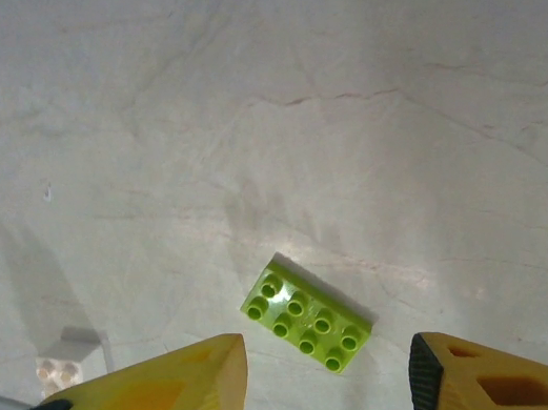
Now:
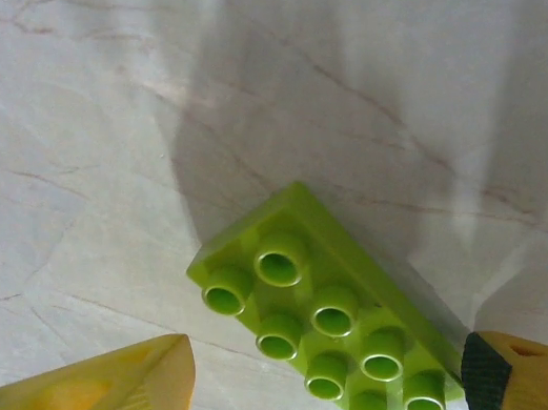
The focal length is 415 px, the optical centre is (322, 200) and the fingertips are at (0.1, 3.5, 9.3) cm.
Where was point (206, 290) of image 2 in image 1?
[247, 310]
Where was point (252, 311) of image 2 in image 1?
[269, 316]
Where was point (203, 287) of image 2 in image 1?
[246, 310]
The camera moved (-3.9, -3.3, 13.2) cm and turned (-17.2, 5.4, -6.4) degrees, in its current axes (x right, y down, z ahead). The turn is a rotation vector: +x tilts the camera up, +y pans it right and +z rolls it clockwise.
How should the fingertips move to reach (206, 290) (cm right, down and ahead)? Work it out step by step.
Match in image 1: (247, 310)
Lens distortion: small
Corrected for the turn = (247, 310) rotated by (17.2, -5.4, 6.4) degrees = (204, 173)
Disparity in y = 173 - 290 = -117 px
Pixels from centre = 173 - 200 = -27 px
Depth = (focal length · move down - pixels from centre · move ahead) / disparity = (415 · (-3.3) - (-27) · 13.2) / (-117) = (-1369.5 - (-356.4)) / (-117) = -1013.1 / (-117) = 8.7 cm
Right of the camera = (x - centre x) · depth / focal length = (206 - 322) · 8.7 / 415 = -2.4 cm
Down from the camera = (y - centre y) · depth / focal length = (290 - 200) · 8.7 / 415 = 1.9 cm
Offset = (right, down, depth) - fingertips = (-2.4, 1.9, 8.7) - (0.1, 3.5, 9.3) = (-2.5, -1.6, -0.6) cm
Is that point where the fingertips would close? maybe
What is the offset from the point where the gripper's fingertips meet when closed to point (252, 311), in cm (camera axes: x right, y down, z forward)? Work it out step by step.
Match in image 1: (269, 316)
Lens distortion: small
Corrected for the turn = (269, 316) rotated by (17.2, -5.4, 6.4) degrees = (225, 181)
Disparity in y = 181 - 311 = -130 px
Pixels from centre = 181 - 200 = -19 px
Depth = (focal length · move down - pixels from centre · move ahead) / disparity = (415 · (-3.3) - (-19) · 13.2) / (-130) = (-1369.5 - (-250.8)) / (-130) = -1118.7 / (-130) = 8.6 cm
Right of the camera = (x - centre x) · depth / focal length = (252 - 322) · 8.6 / 415 = -1.5 cm
Down from the camera = (y - centre y) · depth / focal length = (311 - 200) · 8.6 / 415 = 2.3 cm
Offset = (right, down, depth) - fingertips = (-1.5, 2.3, 8.6) - (0.1, 3.5, 9.3) = (-1.6, -1.2, -0.7) cm
Is that point where the fingertips would close? maybe
